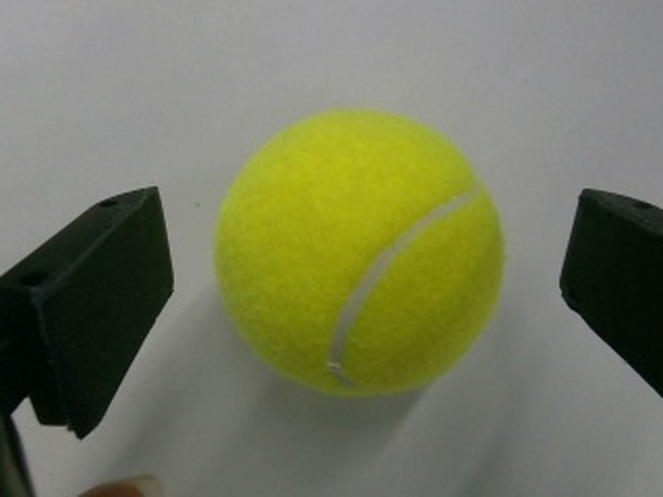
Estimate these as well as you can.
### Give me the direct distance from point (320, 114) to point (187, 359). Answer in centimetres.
around 9.0 cm

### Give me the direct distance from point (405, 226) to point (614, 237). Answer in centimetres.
around 3.8 cm

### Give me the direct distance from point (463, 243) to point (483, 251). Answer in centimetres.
around 0.7 cm

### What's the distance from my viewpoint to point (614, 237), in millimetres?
around 80 mm

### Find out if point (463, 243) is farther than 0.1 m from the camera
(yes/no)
no

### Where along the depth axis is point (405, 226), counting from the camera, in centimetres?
around 7.9 cm

